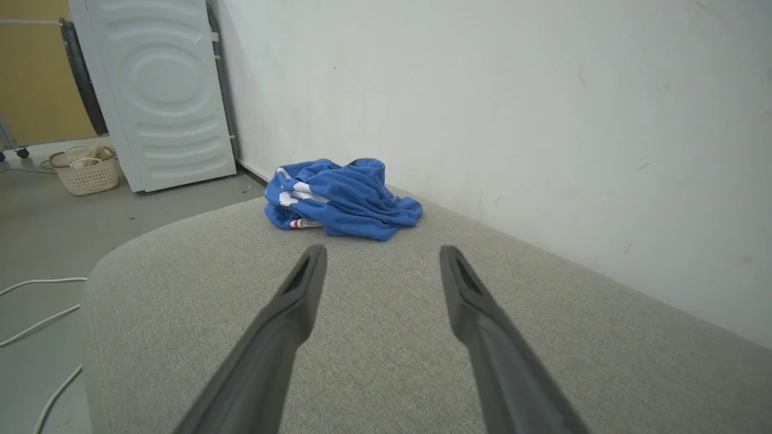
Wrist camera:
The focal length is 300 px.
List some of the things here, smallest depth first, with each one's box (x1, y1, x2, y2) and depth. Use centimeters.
- blue cloth: [264, 159, 423, 241], 39.8 cm
- white washing machine: [62, 0, 236, 192], 120.1 cm
- beige plastic basket: [49, 145, 118, 196], 140.3 cm

